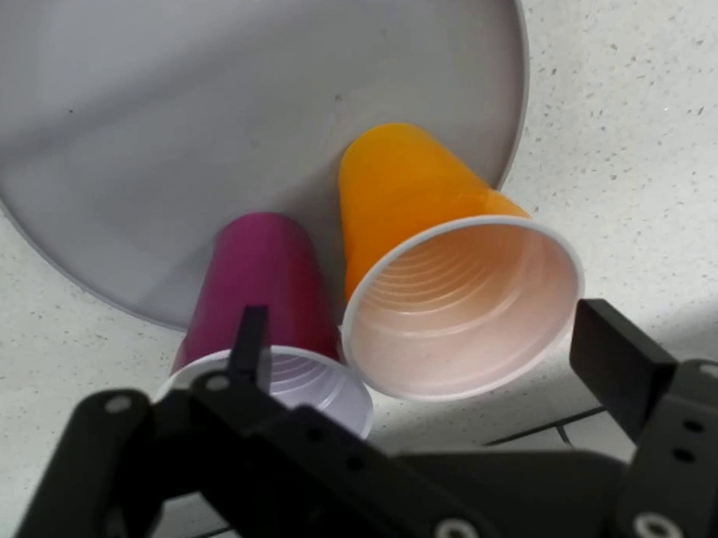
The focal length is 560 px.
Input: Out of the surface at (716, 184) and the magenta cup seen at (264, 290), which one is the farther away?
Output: The surface at (716, 184)
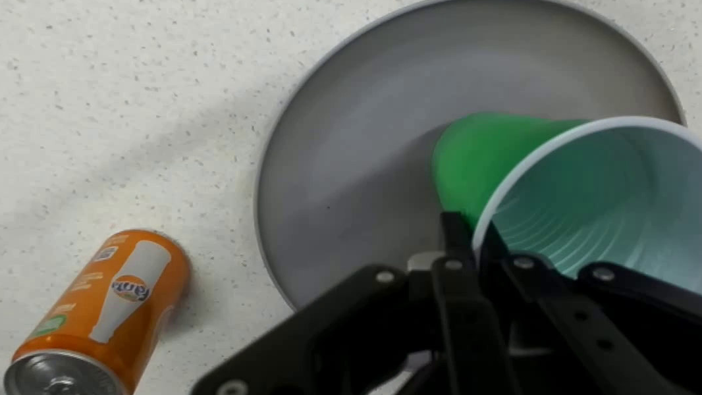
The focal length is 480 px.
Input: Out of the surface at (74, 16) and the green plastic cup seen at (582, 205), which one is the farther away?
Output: The surface at (74, 16)
